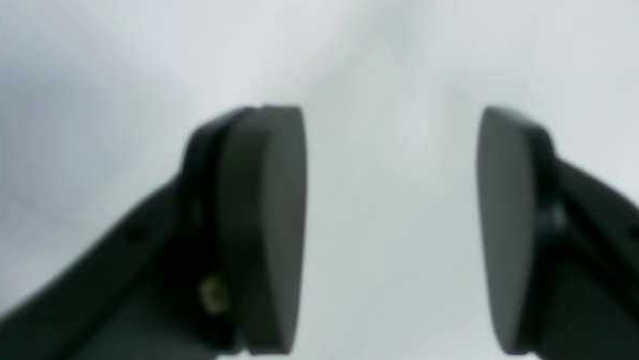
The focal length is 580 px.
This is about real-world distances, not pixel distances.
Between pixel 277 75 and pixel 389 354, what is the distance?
0.475 ft

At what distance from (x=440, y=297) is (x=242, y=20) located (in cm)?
16.8

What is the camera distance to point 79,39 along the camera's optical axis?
280 mm

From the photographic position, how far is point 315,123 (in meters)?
0.291

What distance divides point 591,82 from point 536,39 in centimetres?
4.1

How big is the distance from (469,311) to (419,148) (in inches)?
3.37

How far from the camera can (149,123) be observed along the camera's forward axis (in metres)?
0.278

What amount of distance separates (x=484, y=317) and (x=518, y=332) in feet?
0.664

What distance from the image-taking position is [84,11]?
28.4 centimetres

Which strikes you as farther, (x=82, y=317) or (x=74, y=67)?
(x=74, y=67)

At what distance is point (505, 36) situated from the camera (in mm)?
317

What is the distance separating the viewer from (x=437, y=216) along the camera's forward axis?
29.0 centimetres

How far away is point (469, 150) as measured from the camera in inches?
11.82

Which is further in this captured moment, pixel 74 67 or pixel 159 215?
pixel 74 67

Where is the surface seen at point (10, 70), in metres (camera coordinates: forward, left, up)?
(0.273, 0.134, 0.048)

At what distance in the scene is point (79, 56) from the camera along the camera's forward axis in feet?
0.916

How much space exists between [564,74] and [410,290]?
0.153 m

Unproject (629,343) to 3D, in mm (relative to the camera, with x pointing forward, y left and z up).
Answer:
(68, -38, -20)

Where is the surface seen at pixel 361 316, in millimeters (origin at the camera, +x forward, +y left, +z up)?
(274, -21, -64)

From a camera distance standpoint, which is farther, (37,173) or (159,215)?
(37,173)

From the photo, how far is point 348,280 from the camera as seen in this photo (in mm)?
277
